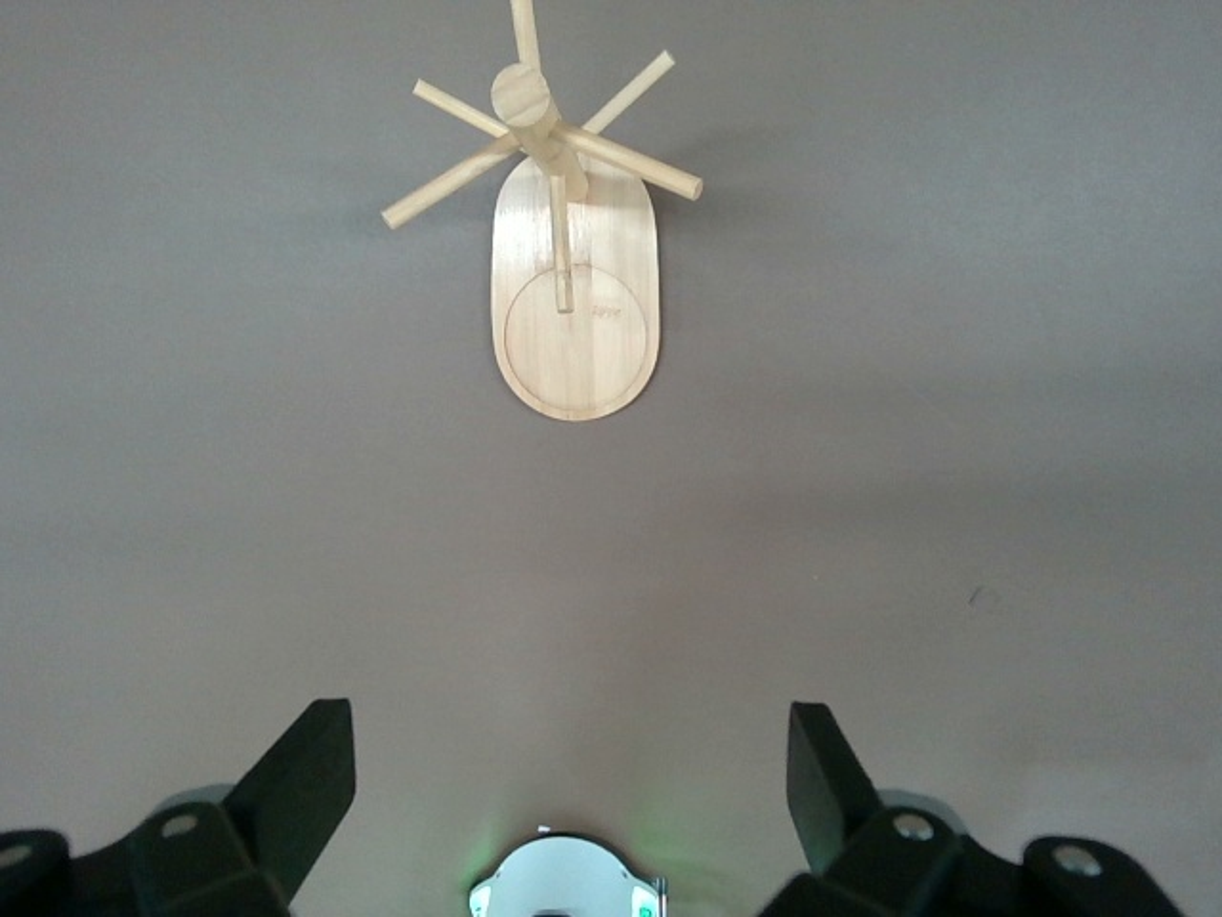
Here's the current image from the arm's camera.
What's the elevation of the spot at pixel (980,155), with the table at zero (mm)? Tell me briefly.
The spot at pixel (980,155) is 0 mm above the table.
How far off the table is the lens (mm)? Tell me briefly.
The camera is 631 mm above the table.
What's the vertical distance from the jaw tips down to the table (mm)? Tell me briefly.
The fingertips are 485 mm off the table.
